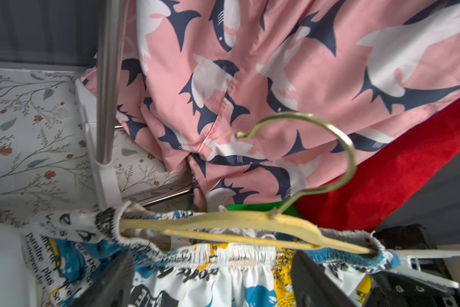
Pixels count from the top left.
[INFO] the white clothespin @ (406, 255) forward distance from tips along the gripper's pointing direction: 8.0 cm
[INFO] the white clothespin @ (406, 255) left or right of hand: right
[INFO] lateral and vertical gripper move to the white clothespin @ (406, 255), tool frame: right 20.6 cm, then down 10.5 cm
